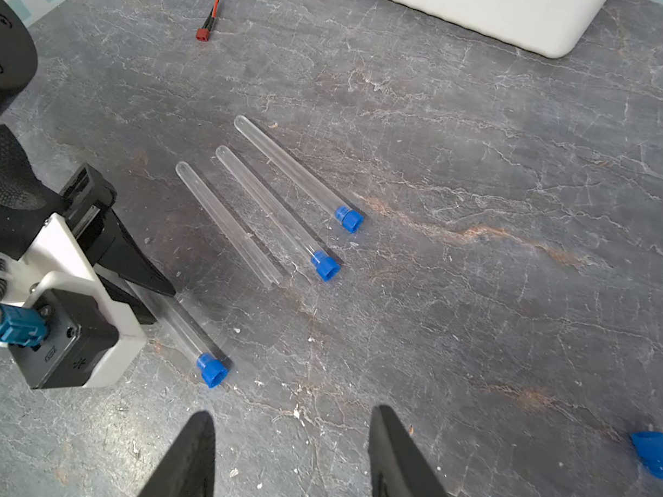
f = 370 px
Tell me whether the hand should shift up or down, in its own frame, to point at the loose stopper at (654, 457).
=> down
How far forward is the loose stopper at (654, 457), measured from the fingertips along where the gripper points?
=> roughly 7.4 centimeters
